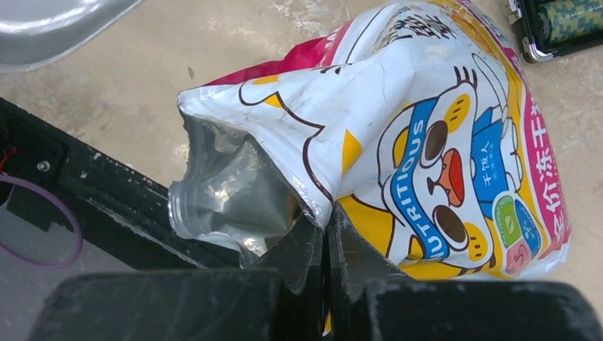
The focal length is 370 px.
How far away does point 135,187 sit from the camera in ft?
1.571

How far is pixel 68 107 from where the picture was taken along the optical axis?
0.491 m

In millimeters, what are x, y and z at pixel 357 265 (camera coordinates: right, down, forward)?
(13, 21, 83)

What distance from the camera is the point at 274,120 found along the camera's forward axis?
0.139 m

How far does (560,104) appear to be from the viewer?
0.369m

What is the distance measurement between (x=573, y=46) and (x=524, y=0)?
6.4 centimetres

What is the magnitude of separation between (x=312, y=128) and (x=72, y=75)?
1.547 ft

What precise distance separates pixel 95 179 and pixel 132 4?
0.222 m

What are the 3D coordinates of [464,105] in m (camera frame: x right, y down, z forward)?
(0.080, -0.032, 0.176)

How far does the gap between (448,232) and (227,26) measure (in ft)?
1.193

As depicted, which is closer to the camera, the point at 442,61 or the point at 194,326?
the point at 194,326

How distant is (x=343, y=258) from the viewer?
88 mm

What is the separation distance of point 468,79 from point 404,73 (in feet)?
0.166

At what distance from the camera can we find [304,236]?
105mm

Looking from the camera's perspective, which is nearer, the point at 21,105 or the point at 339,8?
the point at 339,8

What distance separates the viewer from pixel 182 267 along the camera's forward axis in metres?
0.469

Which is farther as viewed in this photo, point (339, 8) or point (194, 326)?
point (339, 8)

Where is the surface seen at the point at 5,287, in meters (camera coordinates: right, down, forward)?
(-0.397, 0.157, 0.529)

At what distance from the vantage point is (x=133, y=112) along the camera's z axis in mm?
472

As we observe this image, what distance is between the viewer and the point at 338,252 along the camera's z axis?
92 millimetres

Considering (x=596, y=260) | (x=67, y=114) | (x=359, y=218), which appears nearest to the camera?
(x=359, y=218)

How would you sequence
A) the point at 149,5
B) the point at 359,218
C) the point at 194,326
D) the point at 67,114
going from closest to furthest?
1. the point at 194,326
2. the point at 359,218
3. the point at 149,5
4. the point at 67,114

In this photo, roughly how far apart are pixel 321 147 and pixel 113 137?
0.433m
